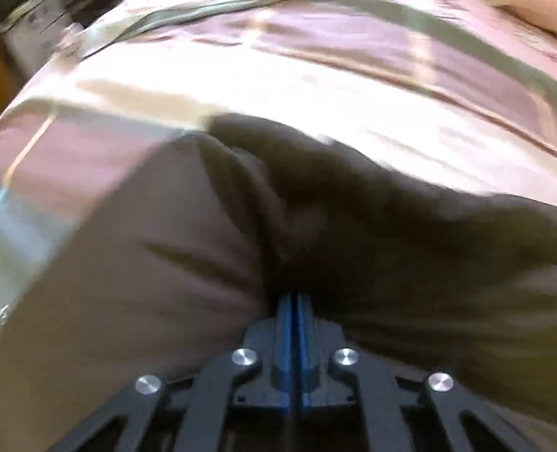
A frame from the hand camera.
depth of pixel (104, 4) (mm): 992
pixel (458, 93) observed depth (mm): 263
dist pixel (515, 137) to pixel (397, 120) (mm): 147
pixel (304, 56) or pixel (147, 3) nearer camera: pixel (304, 56)
